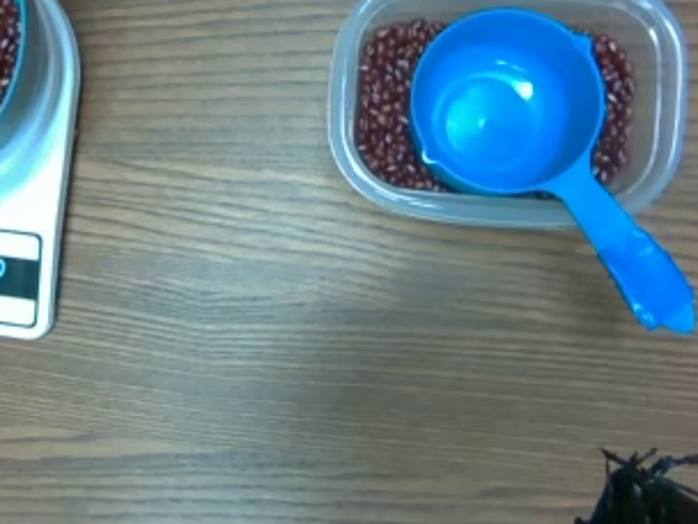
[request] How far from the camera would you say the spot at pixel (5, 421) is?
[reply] Roughly 424 millimeters
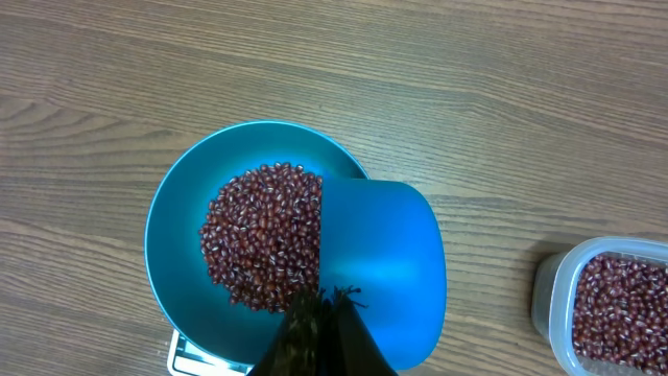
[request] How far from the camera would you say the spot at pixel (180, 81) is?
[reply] Roughly 351 millimeters
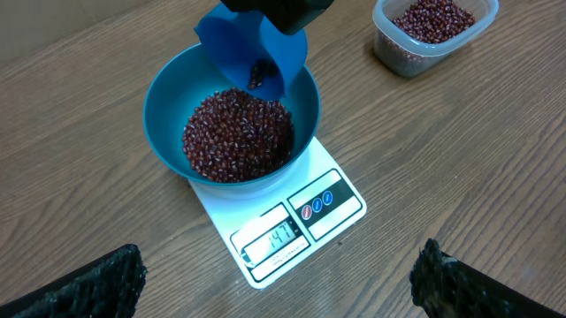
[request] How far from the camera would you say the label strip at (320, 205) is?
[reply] Roughly 318 millimeters
